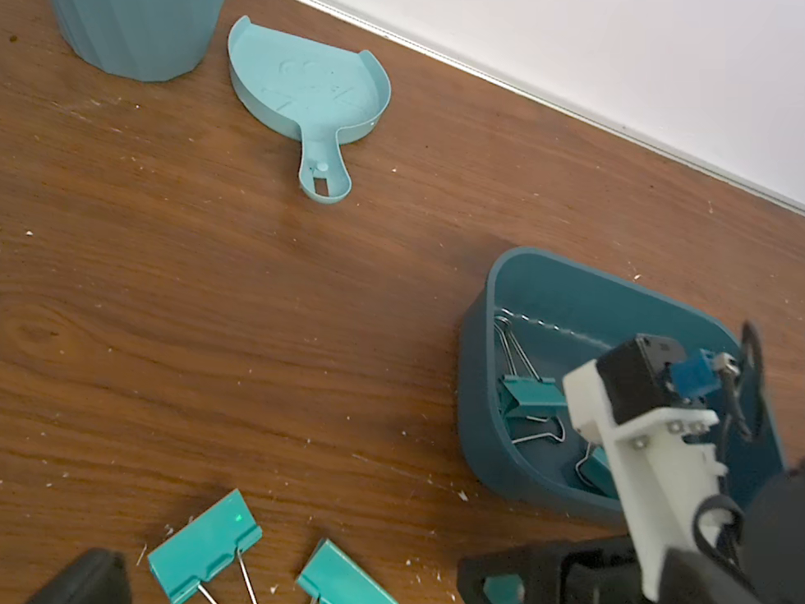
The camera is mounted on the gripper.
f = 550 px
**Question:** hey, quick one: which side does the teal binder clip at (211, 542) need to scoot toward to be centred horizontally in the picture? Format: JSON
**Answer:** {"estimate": "right"}

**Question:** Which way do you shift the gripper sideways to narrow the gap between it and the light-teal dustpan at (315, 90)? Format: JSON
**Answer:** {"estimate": "left"}

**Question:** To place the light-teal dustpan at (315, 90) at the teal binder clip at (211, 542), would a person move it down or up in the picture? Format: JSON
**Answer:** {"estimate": "down"}

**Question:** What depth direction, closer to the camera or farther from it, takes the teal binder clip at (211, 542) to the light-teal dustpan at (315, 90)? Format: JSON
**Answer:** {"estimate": "farther"}

